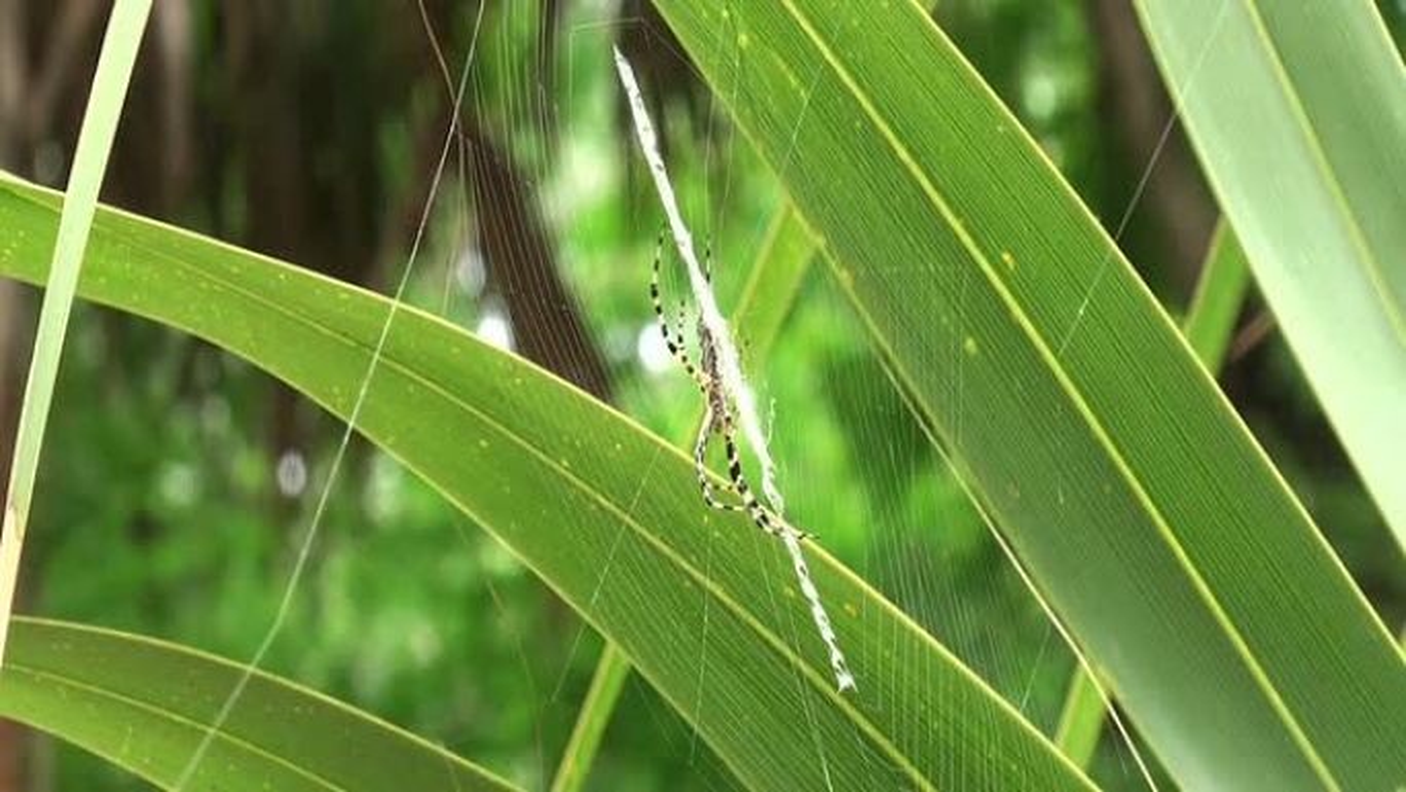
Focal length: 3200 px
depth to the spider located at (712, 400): 0.501 metres
